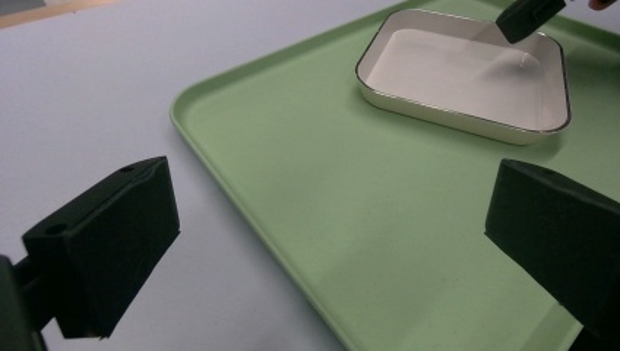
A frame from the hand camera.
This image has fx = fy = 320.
**Question:** Estimate the distance between the camera and the spot at (221,258).
**Answer:** About 17.0 cm.

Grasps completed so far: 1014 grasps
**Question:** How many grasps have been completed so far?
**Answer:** 1014 grasps have been completed so far.

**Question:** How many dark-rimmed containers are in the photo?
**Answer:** There is one dark-rimmed container.

**Question:** Please tell me the depth of the spot at (397,142) as seen from the camera.
**Answer:** About 22.5 cm.

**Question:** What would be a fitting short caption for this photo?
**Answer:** White dish on a green tray

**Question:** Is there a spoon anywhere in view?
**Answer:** No, there is no spoon in view.

